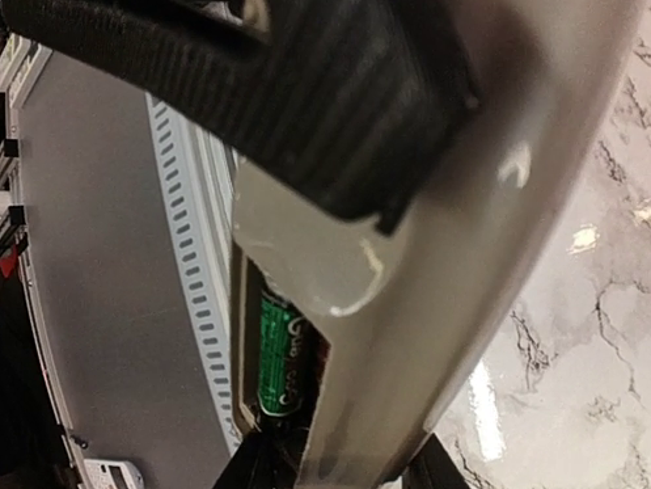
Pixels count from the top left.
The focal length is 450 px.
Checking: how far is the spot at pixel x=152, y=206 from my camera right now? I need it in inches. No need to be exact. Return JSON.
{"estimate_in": 14}
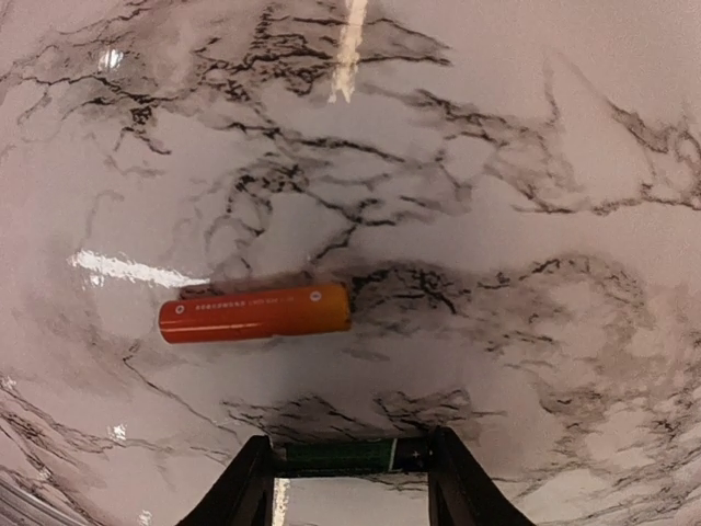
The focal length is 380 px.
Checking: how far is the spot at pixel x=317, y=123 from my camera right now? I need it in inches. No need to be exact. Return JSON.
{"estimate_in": 3}
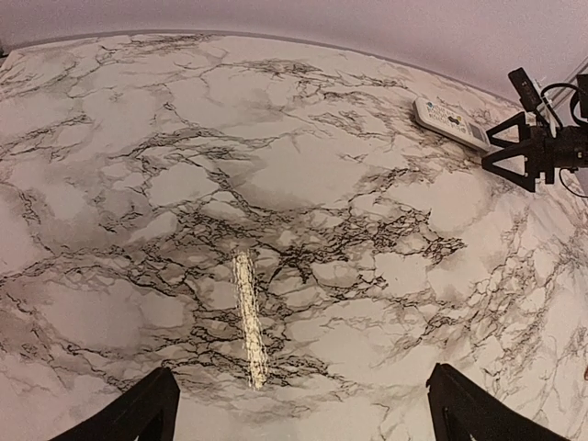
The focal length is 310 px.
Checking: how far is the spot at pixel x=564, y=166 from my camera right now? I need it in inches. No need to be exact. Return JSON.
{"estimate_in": 12}
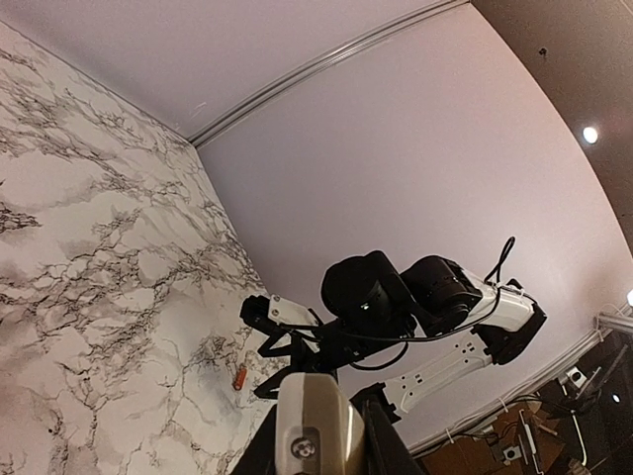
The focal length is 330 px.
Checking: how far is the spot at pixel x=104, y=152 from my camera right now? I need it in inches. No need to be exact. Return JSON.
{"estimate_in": 16}
